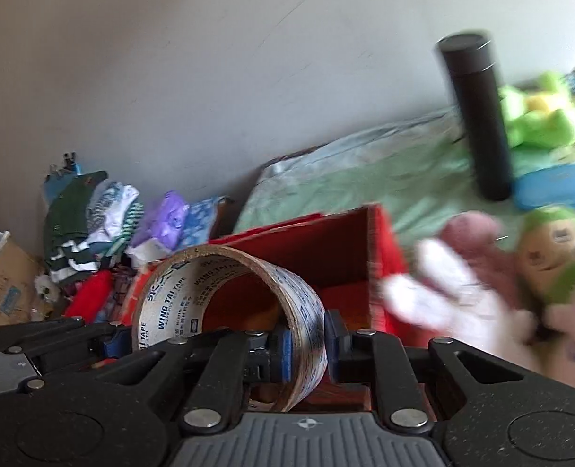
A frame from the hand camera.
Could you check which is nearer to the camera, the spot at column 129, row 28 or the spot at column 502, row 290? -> spot at column 502, row 290
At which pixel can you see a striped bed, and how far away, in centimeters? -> Not in view
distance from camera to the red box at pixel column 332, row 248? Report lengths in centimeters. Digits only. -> 33.0
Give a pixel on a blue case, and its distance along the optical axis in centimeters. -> column 573, row 187, 29.2 centimeters
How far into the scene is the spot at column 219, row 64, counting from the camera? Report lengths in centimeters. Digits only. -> 61.8
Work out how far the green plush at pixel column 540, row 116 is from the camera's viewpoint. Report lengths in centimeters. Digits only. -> 34.5
